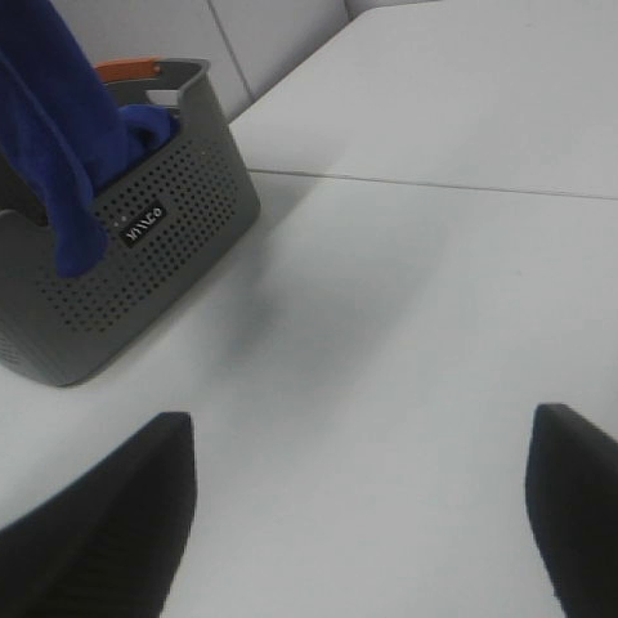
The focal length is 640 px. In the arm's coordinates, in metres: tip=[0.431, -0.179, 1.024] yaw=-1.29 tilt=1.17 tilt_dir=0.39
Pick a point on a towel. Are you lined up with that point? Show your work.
Towel: at (34, 116)
Where the gripper would land if lowered vertically: below the image
Gap right in the image ~ -0.217 m
Gap up in the image ~ 0.308 m
Image right, in the arm's axes = (cos(yaw), sin(yaw)) = (cos(-1.29), sin(-1.29)) = (0.277, -0.961)
Image up, in the arm's axes = (-sin(yaw), cos(yaw)) = (0.961, 0.277)
Move = gap right * image right + gap up * image up = -0.217 * (0.277, -0.961) + 0.308 * (0.961, 0.277) = (0.236, 0.294) m
Goal = tip + move = (0.431, -0.179) + (0.236, 0.294) = (0.667, 0.115) m
Distance to move = sqrt(0.236**2 + 0.294**2) = 0.377 m
Lined up (within 0.02 m)? 0.377 >= 0.02, so no
